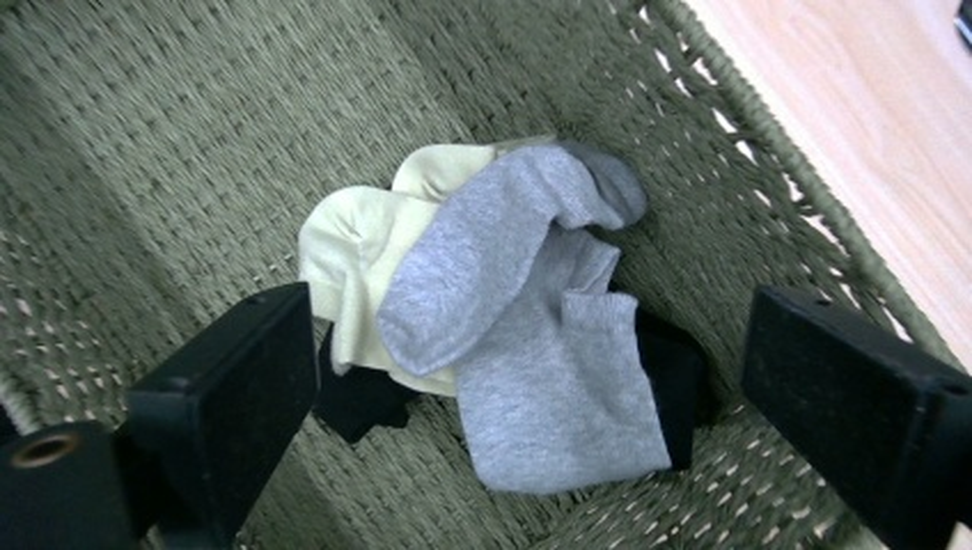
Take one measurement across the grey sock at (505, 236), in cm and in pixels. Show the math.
True size ~ 12.0 cm
Endpoints: (383, 333), (606, 157)
Size in the image = sqrt((606 - 383)**2 + (333 - 157)**2) = 284 px
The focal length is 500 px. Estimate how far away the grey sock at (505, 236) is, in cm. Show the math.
Distance from the camera = focal length * true size / size in the image = 500 * 12.0 / 284 = 21.1 cm
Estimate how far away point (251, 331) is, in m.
0.071
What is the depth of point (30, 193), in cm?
25.2
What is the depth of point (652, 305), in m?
0.251
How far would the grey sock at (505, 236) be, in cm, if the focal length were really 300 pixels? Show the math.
Distance from the camera = focal length * true size / size in the image = 300 * 12.0 / 284 = 12.7 cm
